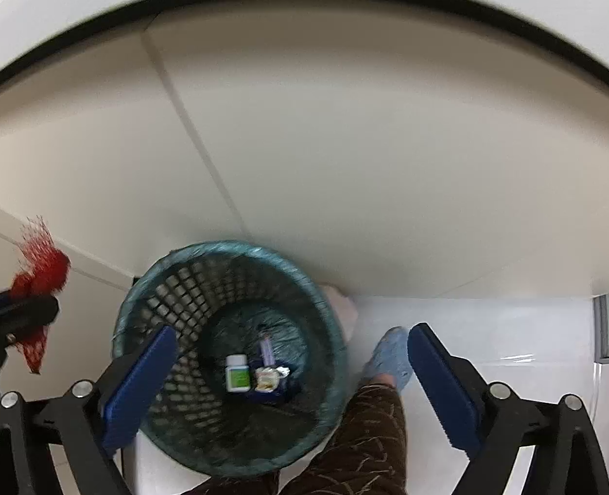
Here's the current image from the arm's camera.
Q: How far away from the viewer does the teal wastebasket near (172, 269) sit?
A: approximately 342 millimeters
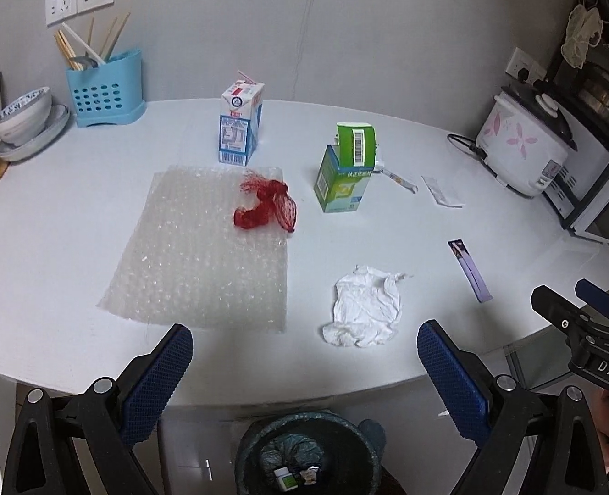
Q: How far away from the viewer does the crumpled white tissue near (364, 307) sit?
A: approximately 259 millimeters
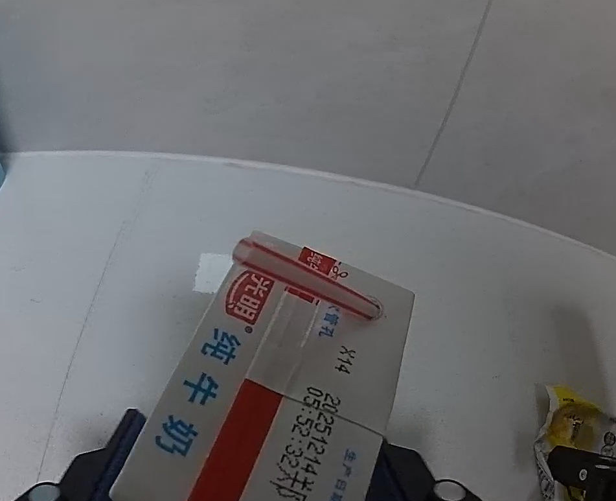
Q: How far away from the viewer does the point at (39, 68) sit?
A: approximately 201 millimeters
